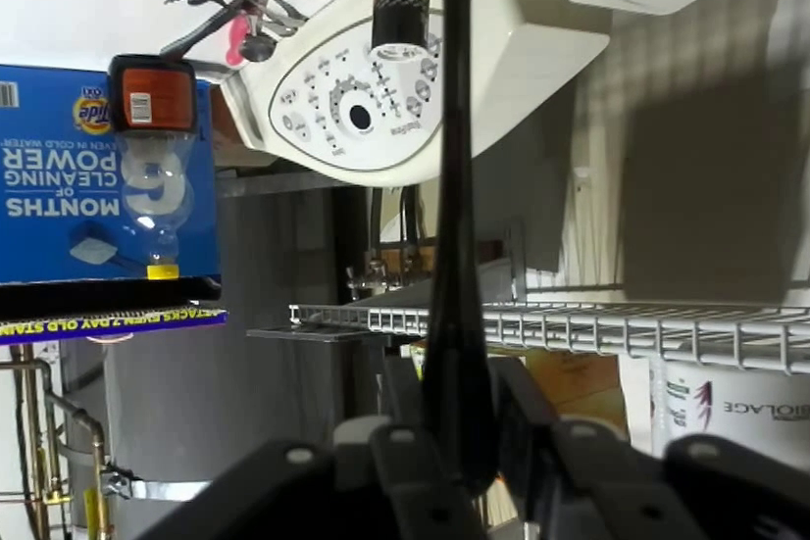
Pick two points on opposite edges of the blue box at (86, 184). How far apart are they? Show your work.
Actual size ≈ 29.4 cm
Edge pixels: (79, 71), (97, 334)
Size in pixels = √((97 - 79)² + (334 - 71)²) = 264 px
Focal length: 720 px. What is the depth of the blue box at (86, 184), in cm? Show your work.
Depth = focal length · actual size / size in pixels = 720 · 29.4 / 264 = 80.2 cm
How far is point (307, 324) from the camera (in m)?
0.883
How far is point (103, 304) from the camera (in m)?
0.807
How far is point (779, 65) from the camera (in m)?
0.662
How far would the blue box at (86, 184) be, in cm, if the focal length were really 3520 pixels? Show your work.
Depth = focal length · actual size / size in pixels = 3520 · 29.4 / 264 = 392.0 cm
